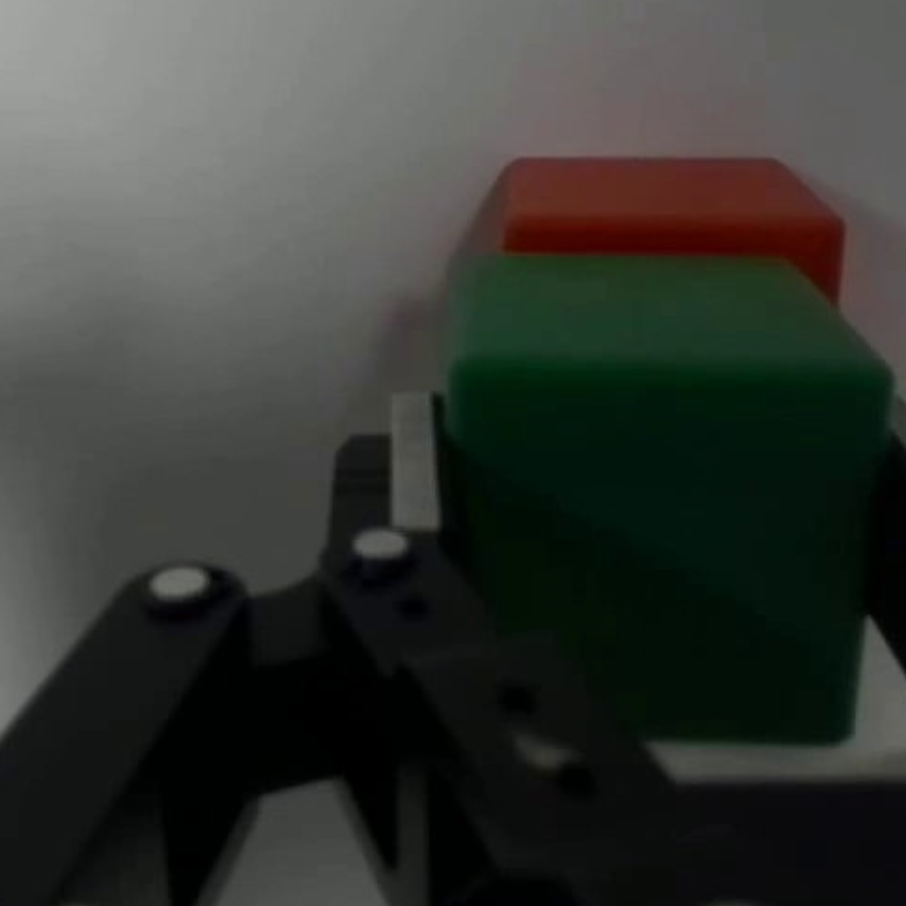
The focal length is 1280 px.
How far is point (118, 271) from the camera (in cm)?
25.1
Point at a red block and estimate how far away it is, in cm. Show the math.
Pixel: (594, 206)
Edge pixels: (501, 183), (842, 236)
Size in the image = sqrt((842 - 501)^2 + (236 - 183)^2) = 345 px
True size ≈ 5.5 cm
Depth = focal length * true size / size in the image = 1280 * 5.5 / 345 = 20.4 cm
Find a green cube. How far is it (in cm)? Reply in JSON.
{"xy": [669, 387], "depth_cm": 14.4}
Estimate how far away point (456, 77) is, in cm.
23.3
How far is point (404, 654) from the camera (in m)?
0.10
